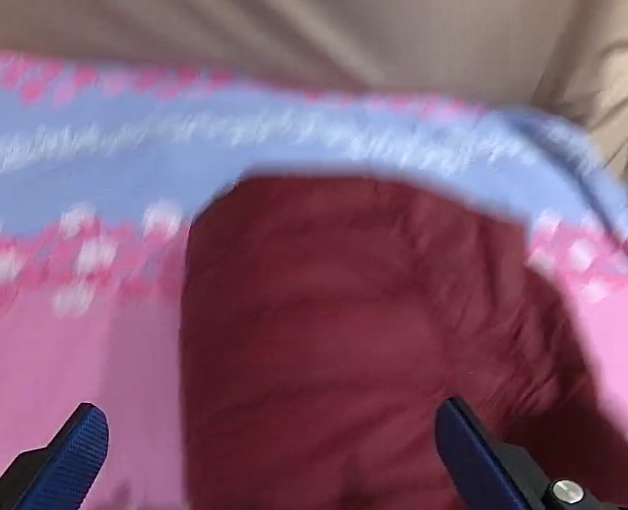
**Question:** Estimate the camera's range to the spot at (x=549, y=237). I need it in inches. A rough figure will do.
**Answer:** Roughly 21 in from the viewpoint.

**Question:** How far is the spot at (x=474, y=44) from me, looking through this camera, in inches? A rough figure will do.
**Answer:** Maybe 23 in.

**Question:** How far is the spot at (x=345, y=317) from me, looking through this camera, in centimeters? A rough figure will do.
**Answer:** 21 cm from the camera.

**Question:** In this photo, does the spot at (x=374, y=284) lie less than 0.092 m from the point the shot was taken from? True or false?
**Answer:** false

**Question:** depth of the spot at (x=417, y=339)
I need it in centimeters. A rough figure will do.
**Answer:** The camera is 21 cm from the spot at (x=417, y=339).

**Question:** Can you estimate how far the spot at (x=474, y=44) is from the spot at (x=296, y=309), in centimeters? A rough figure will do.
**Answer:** My estimate is 58 cm.

